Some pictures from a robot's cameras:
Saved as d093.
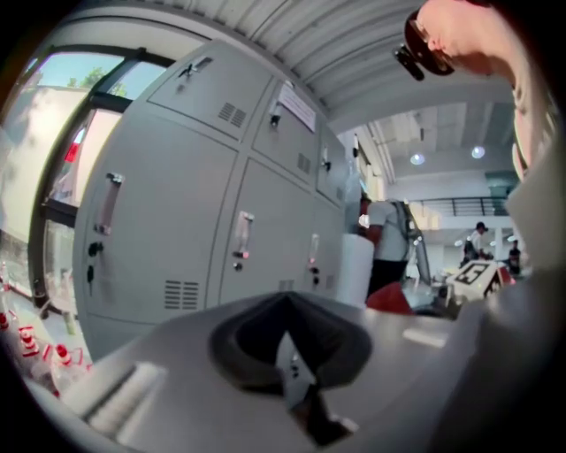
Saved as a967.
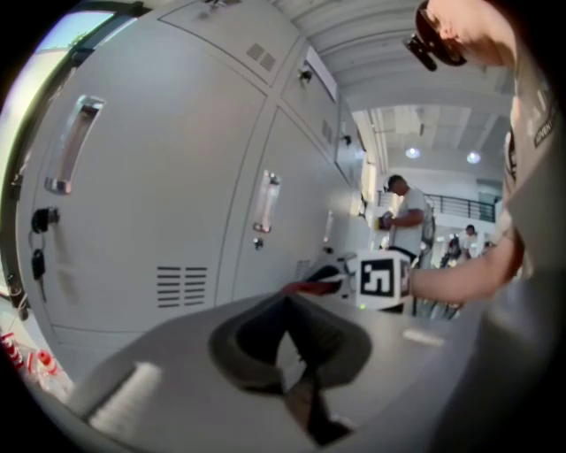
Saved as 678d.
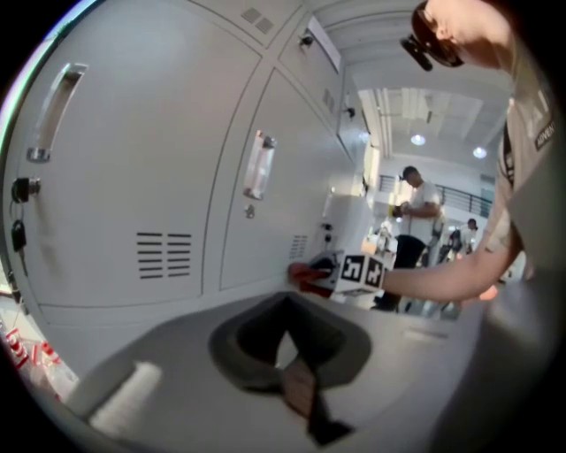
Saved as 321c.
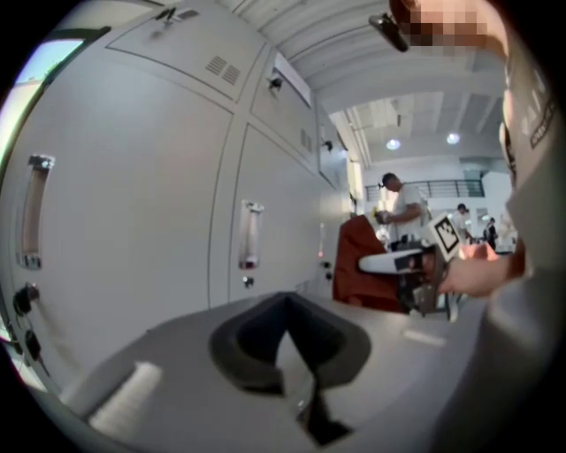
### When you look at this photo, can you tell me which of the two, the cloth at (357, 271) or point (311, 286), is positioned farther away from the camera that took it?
point (311, 286)

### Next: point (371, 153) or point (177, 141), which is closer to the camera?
point (177, 141)

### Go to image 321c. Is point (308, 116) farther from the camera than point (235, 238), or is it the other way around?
point (308, 116)

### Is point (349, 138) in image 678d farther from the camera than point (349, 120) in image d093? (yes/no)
no

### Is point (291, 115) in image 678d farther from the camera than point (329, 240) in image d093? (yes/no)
no

